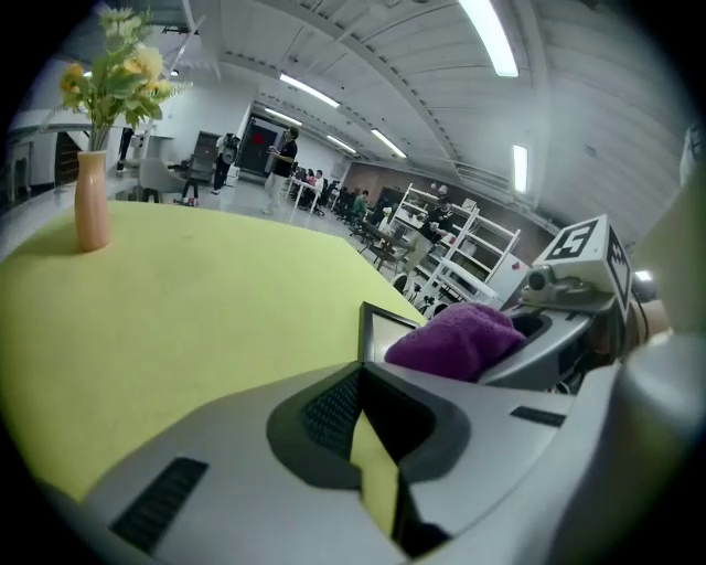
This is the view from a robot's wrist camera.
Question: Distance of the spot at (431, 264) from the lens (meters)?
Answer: roughly 4.058 meters

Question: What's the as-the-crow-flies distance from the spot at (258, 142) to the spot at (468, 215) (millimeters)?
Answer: roughly 8032 millimeters

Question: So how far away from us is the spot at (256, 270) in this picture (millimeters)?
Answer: roughly 232 millimeters

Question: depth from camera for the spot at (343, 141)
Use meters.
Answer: roughly 4.625 meters

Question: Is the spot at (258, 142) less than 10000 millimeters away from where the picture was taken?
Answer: yep

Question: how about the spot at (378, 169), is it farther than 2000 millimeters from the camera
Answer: yep

